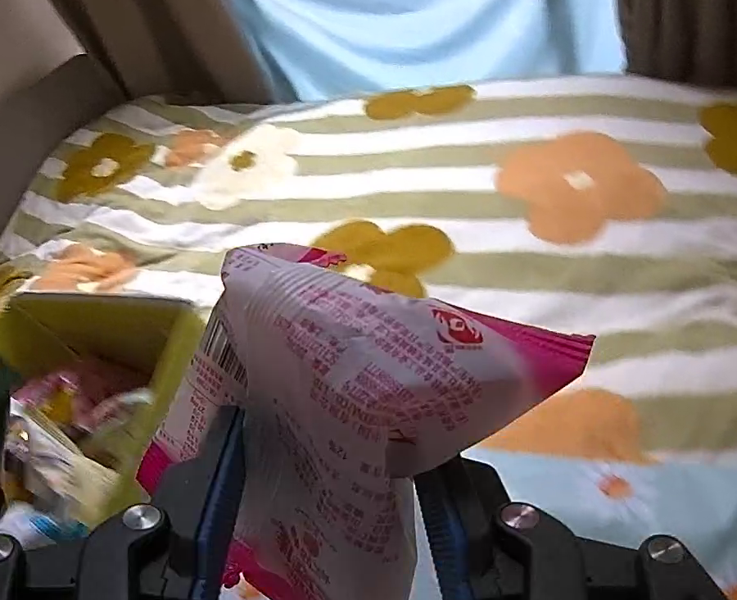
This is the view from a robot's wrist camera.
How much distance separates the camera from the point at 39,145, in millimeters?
1244 mm

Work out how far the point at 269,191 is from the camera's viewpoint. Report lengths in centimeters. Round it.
102 cm

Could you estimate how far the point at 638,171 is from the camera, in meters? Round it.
0.75 m

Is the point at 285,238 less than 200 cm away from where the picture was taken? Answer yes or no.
Yes

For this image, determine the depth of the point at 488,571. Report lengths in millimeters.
73 mm

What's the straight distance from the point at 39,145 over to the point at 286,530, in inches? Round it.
62 in

